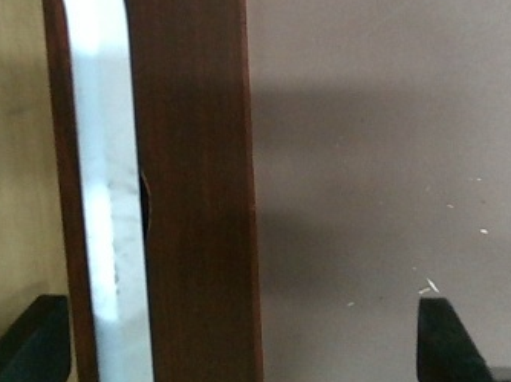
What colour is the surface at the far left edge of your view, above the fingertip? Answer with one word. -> Yellow
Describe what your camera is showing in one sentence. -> A shiny, light metallic strip runs down a dark reddish-brown wooden panel, with a plain greyish-brown surface scattered with small pale flecks on the right, a yellowish surface on the left, and two dark gripper fingertips at the lower edges.
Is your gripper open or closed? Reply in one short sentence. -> My gripper is open.
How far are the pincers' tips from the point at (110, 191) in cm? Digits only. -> 6.1
